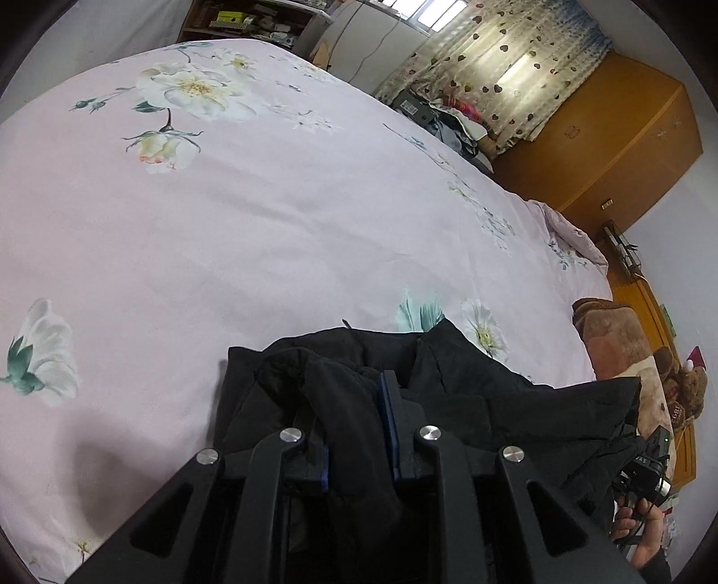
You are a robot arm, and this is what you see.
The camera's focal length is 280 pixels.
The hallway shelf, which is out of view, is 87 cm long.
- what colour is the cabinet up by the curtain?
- It's an orange-brown wood colour.
- i need the depth for the pink floral bed near (225, 225)
In centimeters, please. Roughly is fine. Answer in a sentence.
- Judging by eye, the pink floral bed near (225, 225) is 20 centimeters from the camera.
- between the spot at (344, 298) and the spot at (384, 194) which is further from camera
Answer in a sentence.
- In terms of distance to the camera, between the spot at (344, 298) and the spot at (384, 194) the larger belongs to the spot at (384, 194).
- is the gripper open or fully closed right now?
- It's open, with a gap between the jaws and black fabric in it.
- what depth is the spot at (394, 117) at
In centimeters, please. Roughly is fine. Answer in a sentence.
- From the viewpoint of this photo, the spot at (394, 117) is 70 centimeters away.
- Let me know the depth of the spot at (562, 146). In centimeters, please. Roughly is fine. Answer in a sentence.
- Judging by eye, the spot at (562, 146) is 103 centimeters from the camera.
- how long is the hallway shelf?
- The hallway shelf is 87 cm long.
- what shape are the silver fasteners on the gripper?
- They're round.
